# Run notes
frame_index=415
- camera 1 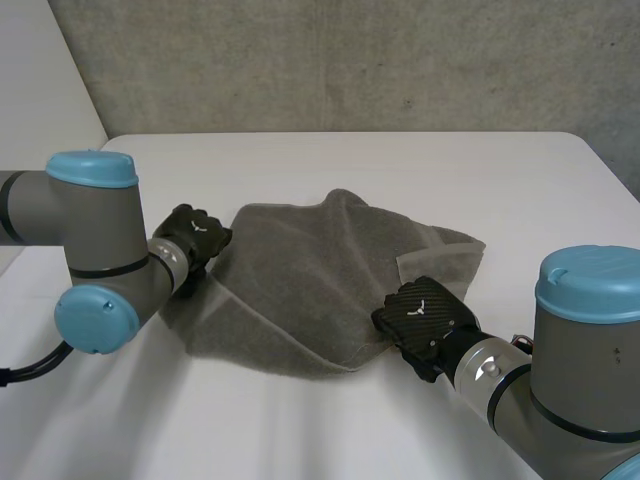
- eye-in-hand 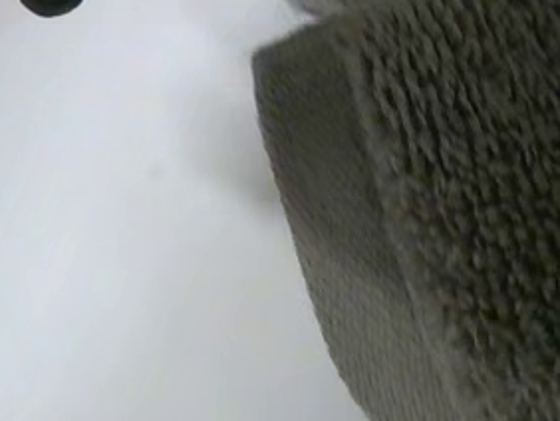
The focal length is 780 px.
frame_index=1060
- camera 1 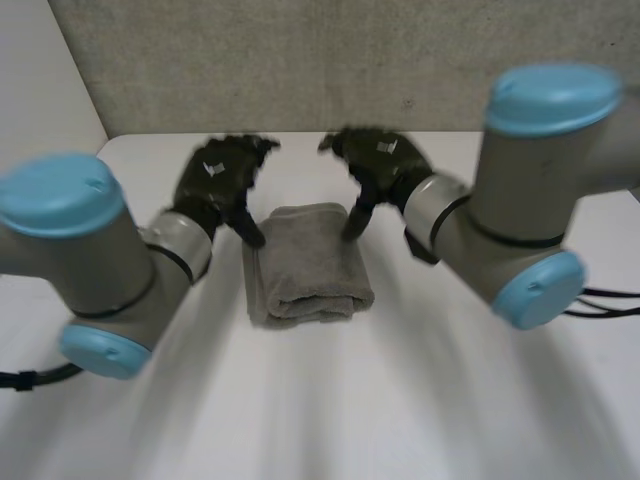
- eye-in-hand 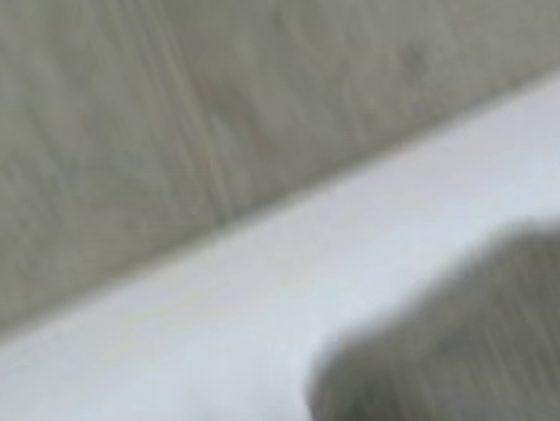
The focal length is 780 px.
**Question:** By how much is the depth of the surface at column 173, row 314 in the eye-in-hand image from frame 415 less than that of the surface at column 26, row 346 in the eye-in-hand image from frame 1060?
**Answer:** 0.323 m.

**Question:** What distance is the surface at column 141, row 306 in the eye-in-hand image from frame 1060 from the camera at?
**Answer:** 0.576 m.

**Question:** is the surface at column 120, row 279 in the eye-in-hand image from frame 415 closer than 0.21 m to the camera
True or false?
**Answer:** False.

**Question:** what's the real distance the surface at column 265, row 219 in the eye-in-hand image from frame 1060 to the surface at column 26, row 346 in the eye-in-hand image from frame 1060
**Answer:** 0.206 m.

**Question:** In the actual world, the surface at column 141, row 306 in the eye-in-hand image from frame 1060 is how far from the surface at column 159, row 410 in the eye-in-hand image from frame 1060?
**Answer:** 0.156 m.

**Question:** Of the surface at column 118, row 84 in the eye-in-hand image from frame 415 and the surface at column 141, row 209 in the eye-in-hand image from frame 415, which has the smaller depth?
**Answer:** The surface at column 141, row 209 in the eye-in-hand image from frame 415.

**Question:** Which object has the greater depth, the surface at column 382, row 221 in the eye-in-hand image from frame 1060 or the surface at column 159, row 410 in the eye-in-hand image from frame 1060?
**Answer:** The surface at column 382, row 221 in the eye-in-hand image from frame 1060.

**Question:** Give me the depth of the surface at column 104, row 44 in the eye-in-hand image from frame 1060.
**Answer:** 0.606 m.

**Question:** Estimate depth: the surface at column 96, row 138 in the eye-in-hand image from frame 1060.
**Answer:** 0.616 m.

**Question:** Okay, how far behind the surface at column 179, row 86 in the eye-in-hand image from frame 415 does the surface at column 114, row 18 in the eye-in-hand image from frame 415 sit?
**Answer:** 0.059 m.

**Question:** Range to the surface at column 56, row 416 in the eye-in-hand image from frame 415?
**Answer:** 0.282 m.

